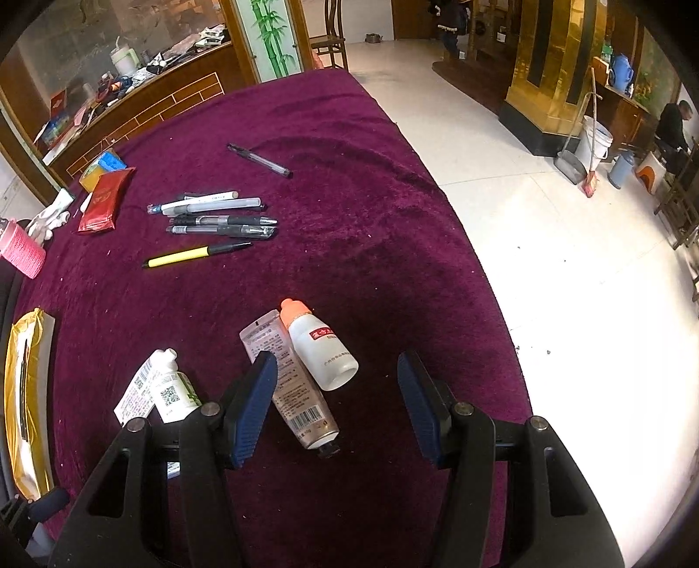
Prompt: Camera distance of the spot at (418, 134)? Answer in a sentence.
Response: Its depth is about 1.463 metres.

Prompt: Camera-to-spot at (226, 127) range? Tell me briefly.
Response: Close to 0.374 metres.

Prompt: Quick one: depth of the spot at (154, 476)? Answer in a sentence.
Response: It's 0.050 metres away.

